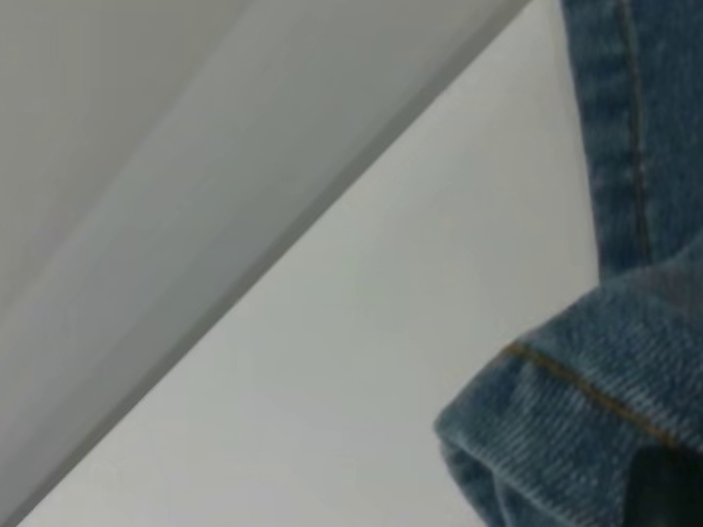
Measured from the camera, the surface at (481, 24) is 30.6 cm away.
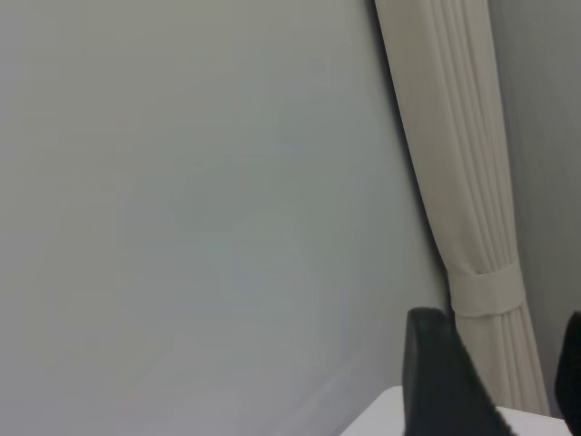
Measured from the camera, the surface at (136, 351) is 50.3 cm away.
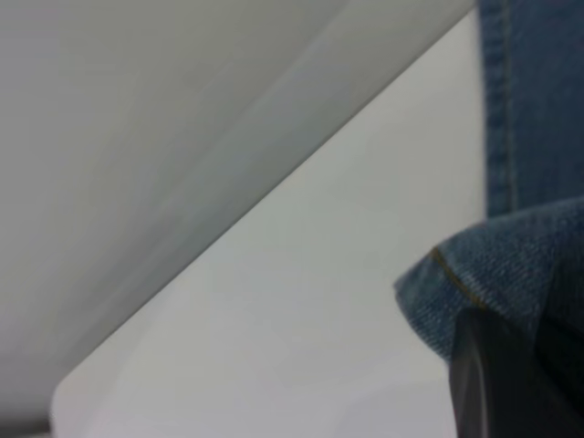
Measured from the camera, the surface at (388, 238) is 37.2 cm away.
